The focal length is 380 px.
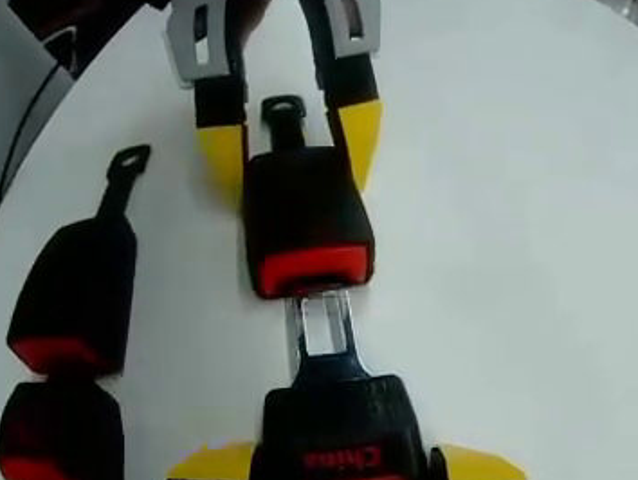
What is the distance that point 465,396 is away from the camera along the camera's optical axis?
0.14m

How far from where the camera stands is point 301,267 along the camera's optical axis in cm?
14.9

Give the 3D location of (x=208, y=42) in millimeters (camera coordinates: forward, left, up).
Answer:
(144, 47, 85)

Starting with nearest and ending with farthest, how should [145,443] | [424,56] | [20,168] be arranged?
[145,443] < [20,168] < [424,56]

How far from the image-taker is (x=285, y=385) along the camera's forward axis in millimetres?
143

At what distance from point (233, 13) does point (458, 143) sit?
171 millimetres

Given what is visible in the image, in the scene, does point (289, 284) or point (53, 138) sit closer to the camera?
point (289, 284)

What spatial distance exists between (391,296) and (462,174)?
10.5cm

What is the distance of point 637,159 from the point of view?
256mm

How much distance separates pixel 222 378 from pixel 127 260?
72mm

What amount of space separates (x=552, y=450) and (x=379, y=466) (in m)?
0.09

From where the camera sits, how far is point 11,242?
198 mm

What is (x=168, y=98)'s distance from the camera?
0.30 m

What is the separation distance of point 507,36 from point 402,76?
0.22 m

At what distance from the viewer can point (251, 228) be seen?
0.16 m

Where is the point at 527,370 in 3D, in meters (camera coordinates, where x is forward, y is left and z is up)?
(0.144, -0.092, -0.056)

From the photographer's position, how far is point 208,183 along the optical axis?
0.724ft

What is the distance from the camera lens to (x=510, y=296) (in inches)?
6.65

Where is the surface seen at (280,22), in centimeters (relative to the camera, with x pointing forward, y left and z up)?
(40.2, 4.7, 26.0)

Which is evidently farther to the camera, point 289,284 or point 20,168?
point 20,168

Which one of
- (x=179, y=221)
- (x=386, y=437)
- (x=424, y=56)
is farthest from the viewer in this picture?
(x=424, y=56)

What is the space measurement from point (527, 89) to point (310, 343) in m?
0.32

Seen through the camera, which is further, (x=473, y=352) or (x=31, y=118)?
(x=31, y=118)
